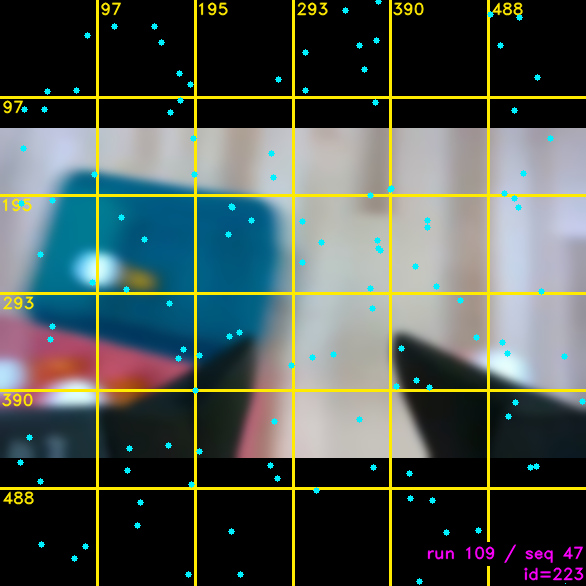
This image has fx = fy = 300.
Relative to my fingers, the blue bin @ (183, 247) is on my left.
